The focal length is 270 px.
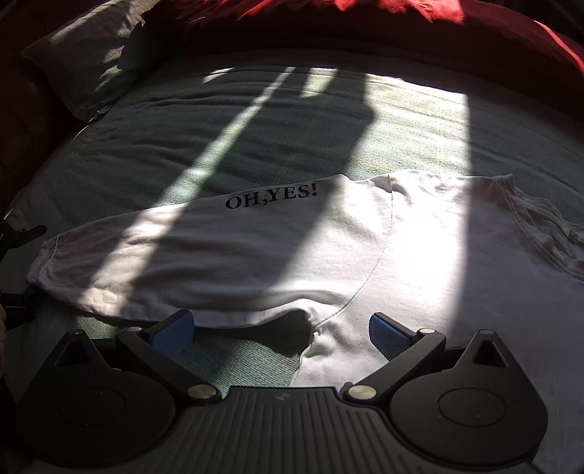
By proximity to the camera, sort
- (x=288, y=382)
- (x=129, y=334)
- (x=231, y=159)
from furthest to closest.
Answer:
(x=231, y=159), (x=288, y=382), (x=129, y=334)

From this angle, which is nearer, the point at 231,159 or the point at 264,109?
the point at 231,159

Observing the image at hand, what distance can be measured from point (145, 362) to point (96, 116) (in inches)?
31.07

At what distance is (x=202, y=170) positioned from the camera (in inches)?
12.04

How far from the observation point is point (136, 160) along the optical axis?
1.166 ft

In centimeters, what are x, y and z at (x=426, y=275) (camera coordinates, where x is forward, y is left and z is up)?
(18.7, -11.1, -1.9)

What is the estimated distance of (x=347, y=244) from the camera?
0.707 feet

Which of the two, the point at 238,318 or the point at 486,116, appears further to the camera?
the point at 486,116

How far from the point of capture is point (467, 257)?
0.609ft

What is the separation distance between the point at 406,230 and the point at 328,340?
111 mm

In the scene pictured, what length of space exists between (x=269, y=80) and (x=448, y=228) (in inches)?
15.11

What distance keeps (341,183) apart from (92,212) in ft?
1.078

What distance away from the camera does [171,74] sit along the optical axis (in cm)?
59.1

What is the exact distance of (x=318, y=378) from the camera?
0.165 m

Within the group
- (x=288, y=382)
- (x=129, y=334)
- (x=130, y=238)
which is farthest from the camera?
(x=130, y=238)

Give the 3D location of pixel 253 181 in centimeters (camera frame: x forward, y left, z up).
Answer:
(27.9, 3.0, 7.3)

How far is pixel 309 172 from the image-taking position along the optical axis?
0.886 feet

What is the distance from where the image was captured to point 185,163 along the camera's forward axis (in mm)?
320

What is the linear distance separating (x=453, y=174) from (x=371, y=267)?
0.484 ft

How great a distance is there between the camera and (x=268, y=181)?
275 mm

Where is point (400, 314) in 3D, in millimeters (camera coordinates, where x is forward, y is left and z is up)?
(176, -83, -45)

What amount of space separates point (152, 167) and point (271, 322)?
277 millimetres

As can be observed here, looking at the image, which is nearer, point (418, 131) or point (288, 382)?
point (288, 382)
